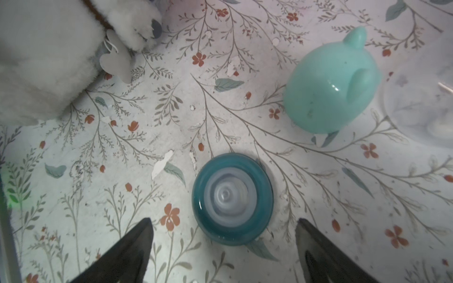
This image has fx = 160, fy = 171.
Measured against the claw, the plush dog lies left.
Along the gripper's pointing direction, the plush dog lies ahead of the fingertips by 3.9 inches.
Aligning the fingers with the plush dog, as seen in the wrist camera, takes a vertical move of 4.1 inches up.
